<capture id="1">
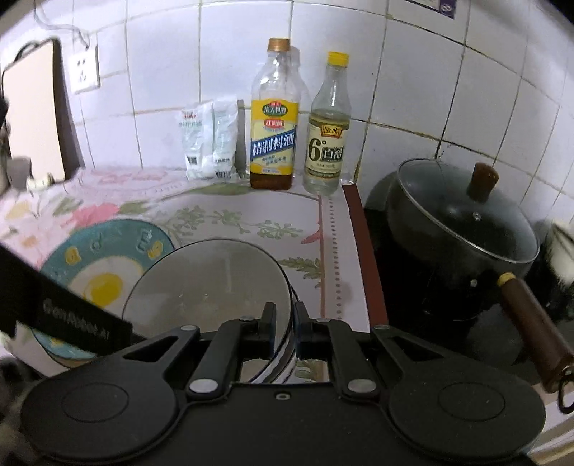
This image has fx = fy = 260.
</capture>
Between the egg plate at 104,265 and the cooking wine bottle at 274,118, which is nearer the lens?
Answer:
the egg plate
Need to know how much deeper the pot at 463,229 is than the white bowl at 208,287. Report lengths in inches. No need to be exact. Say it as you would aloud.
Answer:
two inches
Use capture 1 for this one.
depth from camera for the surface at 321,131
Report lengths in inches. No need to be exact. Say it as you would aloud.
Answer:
fifteen inches
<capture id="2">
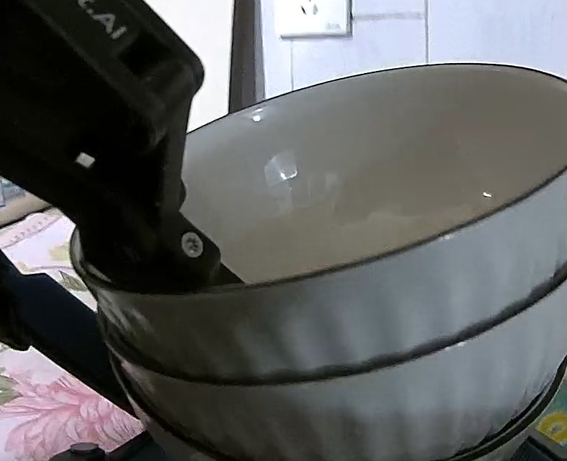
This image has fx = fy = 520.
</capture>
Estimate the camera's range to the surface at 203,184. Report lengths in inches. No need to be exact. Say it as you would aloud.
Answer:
six inches
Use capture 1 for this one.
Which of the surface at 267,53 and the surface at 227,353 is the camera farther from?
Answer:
the surface at 267,53
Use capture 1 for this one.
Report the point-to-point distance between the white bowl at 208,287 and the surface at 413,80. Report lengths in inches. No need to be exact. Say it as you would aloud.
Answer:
eighteen inches
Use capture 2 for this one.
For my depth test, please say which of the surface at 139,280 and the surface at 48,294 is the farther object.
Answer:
the surface at 48,294
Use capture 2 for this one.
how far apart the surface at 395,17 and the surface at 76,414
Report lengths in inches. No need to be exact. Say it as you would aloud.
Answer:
seventeen inches
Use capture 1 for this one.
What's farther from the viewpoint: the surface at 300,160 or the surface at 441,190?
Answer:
the surface at 300,160
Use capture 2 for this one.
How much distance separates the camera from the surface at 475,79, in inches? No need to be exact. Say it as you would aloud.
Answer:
five inches
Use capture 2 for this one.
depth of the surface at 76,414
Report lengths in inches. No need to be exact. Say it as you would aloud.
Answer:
eleven inches
